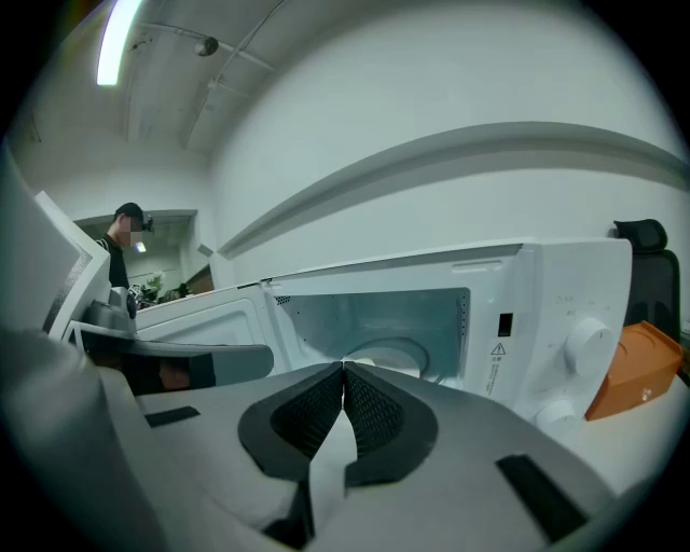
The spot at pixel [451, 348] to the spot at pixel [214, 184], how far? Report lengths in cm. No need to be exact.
Around 280 cm.

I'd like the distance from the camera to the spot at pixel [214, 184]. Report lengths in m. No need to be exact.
Somewhere near 1.66 m.

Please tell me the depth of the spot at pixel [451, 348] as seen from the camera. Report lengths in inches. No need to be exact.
Its depth is about 11 in.

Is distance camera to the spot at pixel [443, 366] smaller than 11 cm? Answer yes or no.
No

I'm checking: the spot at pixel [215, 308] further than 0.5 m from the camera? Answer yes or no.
No

